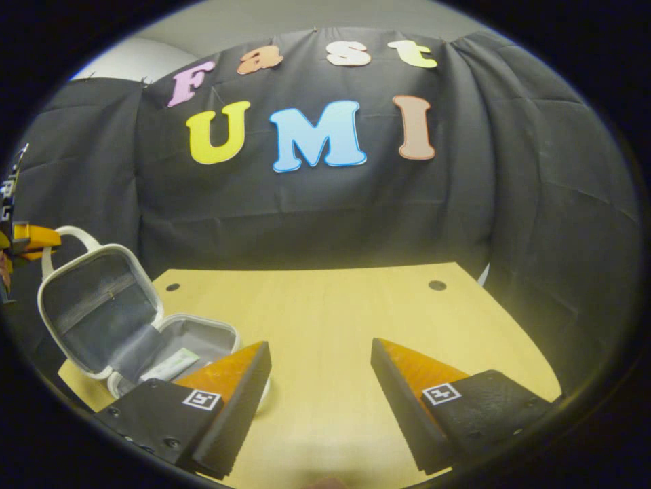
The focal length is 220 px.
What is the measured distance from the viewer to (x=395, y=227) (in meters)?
0.759

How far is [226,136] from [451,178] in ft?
2.684

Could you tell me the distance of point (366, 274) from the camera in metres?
0.667

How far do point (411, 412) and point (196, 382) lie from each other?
10.1 cm

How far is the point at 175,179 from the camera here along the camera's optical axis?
0.713 m

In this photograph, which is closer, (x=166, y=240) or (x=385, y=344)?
(x=385, y=344)

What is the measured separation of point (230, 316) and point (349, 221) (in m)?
0.506

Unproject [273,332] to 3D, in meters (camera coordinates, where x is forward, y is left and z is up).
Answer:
(0.429, 0.108, -0.208)

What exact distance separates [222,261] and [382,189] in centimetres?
66.7

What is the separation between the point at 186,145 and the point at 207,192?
251mm

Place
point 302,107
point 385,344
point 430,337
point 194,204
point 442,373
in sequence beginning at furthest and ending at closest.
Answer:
1. point 194,204
2. point 302,107
3. point 430,337
4. point 385,344
5. point 442,373

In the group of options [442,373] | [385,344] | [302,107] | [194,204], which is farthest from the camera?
[194,204]

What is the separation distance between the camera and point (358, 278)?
0.645m

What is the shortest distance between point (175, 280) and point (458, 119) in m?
1.241

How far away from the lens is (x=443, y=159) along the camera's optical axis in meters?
0.669

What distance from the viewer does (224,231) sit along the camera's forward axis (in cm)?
77.9

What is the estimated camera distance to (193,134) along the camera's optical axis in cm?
65.5

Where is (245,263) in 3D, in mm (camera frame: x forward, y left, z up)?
(816, 306, -76)

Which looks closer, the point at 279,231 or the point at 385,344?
the point at 385,344

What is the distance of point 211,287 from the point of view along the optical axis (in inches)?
24.24

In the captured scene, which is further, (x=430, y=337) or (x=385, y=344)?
(x=430, y=337)

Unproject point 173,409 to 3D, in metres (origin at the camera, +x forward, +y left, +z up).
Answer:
(0.044, 0.056, -0.067)

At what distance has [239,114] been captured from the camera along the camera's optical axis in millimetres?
640
